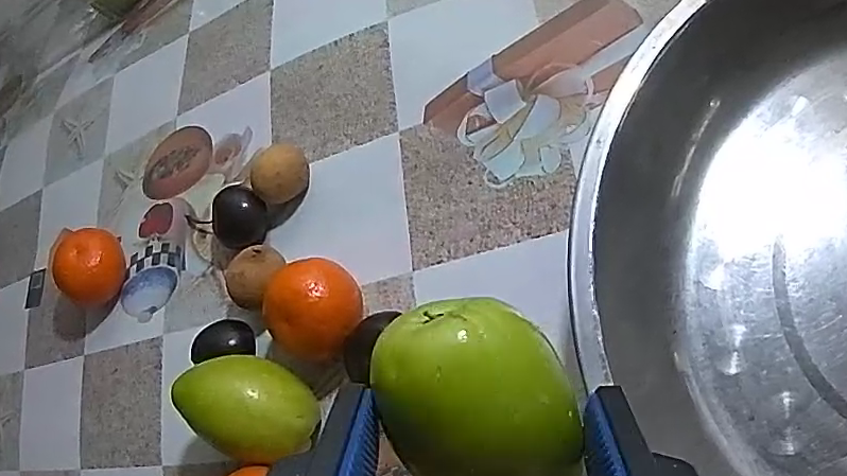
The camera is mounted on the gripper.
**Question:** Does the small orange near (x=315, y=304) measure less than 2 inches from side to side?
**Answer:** Yes

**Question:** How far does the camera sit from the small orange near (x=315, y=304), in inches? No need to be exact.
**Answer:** 9 inches

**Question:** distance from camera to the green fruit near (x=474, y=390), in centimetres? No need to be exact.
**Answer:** 11 centimetres

